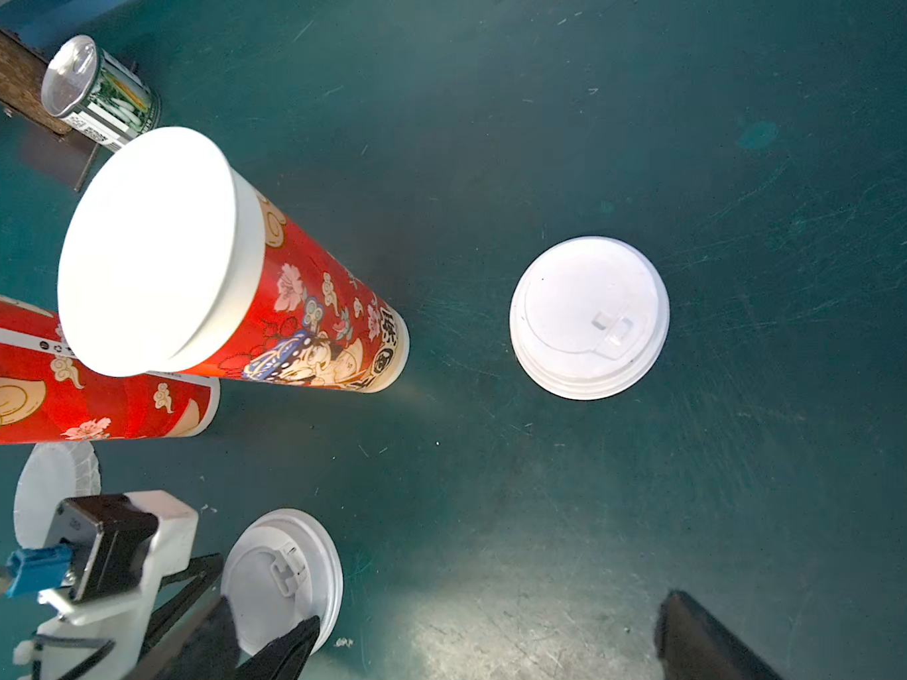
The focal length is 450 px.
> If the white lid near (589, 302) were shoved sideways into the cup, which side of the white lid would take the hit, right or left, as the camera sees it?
left
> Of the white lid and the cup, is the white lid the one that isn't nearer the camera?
yes
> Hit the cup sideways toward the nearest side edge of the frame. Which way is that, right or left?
left
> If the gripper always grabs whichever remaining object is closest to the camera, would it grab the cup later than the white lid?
no
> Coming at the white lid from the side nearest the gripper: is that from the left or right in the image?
left
